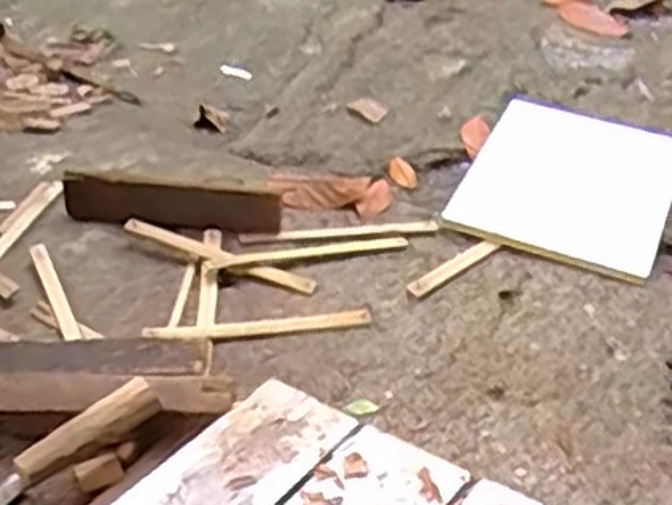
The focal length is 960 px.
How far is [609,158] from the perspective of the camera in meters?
1.566

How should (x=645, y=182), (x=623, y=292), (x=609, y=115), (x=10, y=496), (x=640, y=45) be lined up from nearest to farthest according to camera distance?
(x=10, y=496) → (x=623, y=292) → (x=645, y=182) → (x=609, y=115) → (x=640, y=45)

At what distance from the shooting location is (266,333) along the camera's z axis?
122.3 centimetres

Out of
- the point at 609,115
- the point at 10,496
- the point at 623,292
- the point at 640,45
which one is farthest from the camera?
the point at 640,45

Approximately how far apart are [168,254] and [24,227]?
0.744ft

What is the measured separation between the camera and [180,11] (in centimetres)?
213.9

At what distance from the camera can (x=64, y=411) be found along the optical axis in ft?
3.436

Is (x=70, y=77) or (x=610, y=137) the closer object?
(x=610, y=137)

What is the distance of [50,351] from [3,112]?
70.5cm

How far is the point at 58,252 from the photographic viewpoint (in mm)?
1357

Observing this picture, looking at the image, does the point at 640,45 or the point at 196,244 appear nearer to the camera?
the point at 196,244

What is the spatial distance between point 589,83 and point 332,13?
1.858 ft

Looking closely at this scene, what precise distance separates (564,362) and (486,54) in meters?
0.872

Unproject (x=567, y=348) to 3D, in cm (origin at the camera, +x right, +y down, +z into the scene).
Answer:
(29.0, 12.0, 121.5)

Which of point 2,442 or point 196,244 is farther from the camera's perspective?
point 196,244

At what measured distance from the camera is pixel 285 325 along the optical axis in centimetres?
123.7

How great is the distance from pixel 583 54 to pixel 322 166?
2.182ft

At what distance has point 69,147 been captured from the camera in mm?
1606

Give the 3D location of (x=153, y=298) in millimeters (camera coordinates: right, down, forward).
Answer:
(-248, 63, 1287)

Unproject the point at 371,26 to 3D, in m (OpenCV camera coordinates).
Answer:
(0.073, -0.467, 2.003)

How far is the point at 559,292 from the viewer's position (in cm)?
130.3

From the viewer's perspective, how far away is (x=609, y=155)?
1577mm

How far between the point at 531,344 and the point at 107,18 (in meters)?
1.336
